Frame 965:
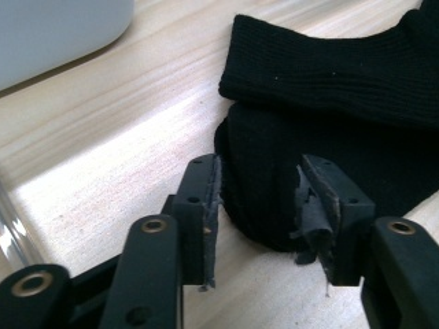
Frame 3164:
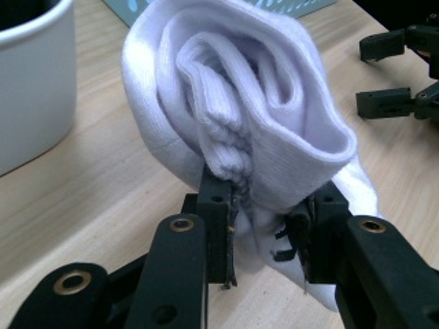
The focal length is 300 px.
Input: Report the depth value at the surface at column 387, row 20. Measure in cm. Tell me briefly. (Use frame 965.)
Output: Maybe 19.0cm.
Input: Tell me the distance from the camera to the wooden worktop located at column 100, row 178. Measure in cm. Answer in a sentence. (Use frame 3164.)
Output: It's about 15.5cm away.
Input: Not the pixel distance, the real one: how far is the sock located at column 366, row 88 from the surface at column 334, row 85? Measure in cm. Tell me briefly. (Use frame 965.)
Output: Looks like 1.6cm.
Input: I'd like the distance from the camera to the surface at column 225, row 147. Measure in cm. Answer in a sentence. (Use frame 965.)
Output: The depth is 11.7cm.
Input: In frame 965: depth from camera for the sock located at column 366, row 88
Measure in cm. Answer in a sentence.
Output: That's 13.4cm.
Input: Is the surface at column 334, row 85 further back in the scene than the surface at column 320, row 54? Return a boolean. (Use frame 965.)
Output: False
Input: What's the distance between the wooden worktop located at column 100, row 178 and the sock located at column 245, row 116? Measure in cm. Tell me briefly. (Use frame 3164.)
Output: Roughly 10.1cm.
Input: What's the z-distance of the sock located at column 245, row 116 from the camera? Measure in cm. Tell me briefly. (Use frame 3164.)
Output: 8.3cm.
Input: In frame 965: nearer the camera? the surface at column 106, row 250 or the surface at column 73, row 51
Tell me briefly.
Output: the surface at column 106, row 250
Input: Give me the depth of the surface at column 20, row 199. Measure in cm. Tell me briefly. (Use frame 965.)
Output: Looks like 11.9cm.
